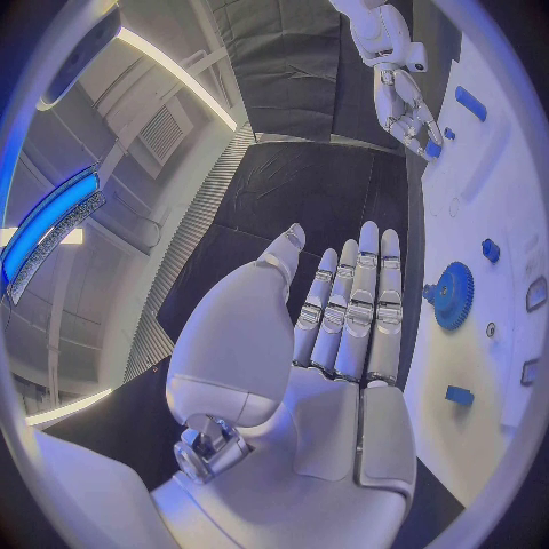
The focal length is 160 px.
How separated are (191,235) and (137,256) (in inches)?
30.87

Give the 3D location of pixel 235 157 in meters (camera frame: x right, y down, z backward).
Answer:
(-0.476, -1.080, -1.543)

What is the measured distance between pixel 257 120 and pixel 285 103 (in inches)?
12.39

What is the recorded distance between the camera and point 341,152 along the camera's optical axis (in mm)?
923

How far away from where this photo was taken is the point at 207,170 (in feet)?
5.617

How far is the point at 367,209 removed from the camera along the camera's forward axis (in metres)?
0.723

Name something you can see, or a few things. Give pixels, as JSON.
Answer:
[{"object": "palm", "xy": [309, 378]}]

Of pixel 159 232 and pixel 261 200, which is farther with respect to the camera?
pixel 159 232

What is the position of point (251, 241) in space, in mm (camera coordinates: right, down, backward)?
(-167, -176, -989)

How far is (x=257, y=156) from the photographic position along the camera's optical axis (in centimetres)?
123.0

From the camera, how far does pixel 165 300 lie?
1.102m

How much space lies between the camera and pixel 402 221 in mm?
623

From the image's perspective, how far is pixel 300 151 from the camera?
1061mm

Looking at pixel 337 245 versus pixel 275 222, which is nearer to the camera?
pixel 337 245

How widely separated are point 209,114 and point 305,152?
5.906ft

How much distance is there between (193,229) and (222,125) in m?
1.423

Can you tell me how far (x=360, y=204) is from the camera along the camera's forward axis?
0.751 meters

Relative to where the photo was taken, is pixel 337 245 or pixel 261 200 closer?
pixel 337 245
